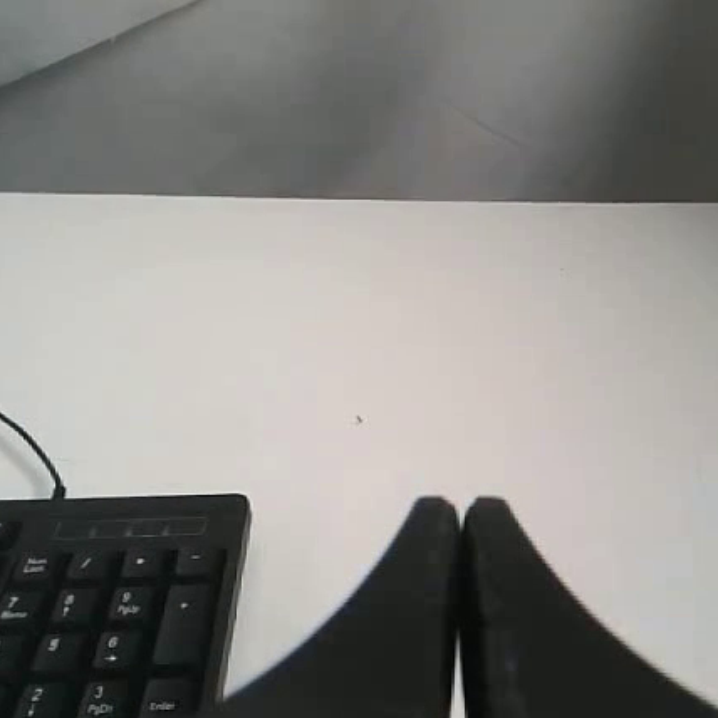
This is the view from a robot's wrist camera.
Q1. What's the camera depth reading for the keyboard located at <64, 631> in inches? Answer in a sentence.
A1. In this image, the depth of the keyboard located at <64, 631> is roughly 11.3 inches.

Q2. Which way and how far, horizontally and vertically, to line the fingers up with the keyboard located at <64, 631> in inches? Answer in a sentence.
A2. To face the keyboard located at <64, 631> head-on, the hand should translate 5.2 inches left and 4.4 inches down.

